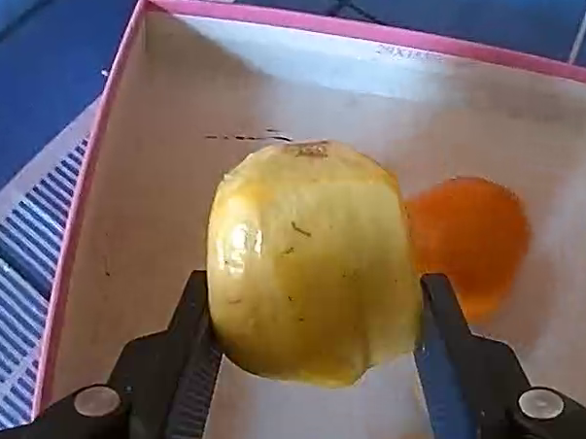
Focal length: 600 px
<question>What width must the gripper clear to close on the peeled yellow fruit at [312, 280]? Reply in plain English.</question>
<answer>About 36 millimetres.</answer>
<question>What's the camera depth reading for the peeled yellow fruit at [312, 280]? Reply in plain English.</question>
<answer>Depth: 96 millimetres.</answer>
